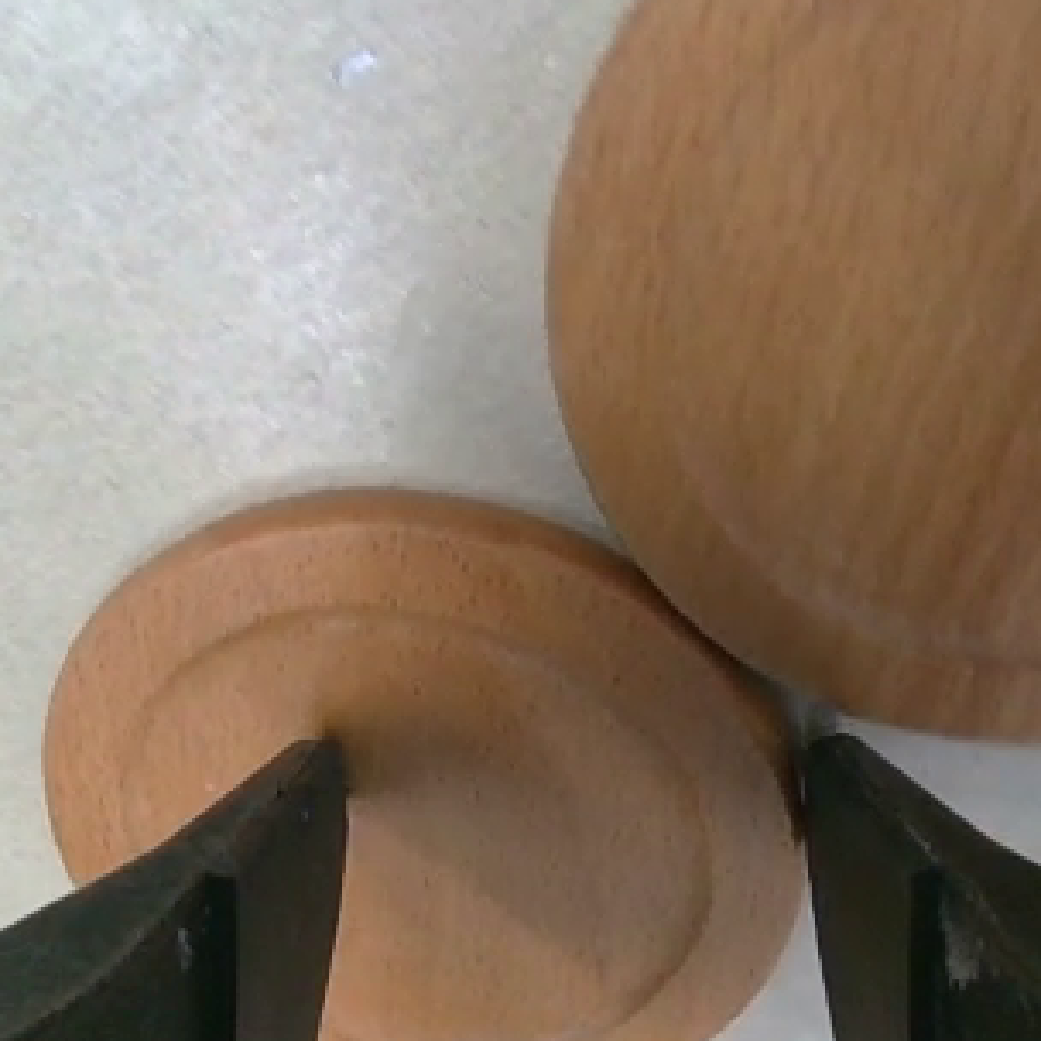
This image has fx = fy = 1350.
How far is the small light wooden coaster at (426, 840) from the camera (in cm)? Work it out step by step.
Actual size ≈ 8.8 cm
Edge pixels: (147, 561), (729, 1022)
Apparent size = √((729 − 147)² + (1022 − 561)²) = 742 px
Depth = focal length × actual size ÷ apparent size = 1350 × 8.8 ÷ 742 = 16.0 cm
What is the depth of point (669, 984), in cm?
16.3
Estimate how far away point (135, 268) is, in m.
0.13
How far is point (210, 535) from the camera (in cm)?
14.3
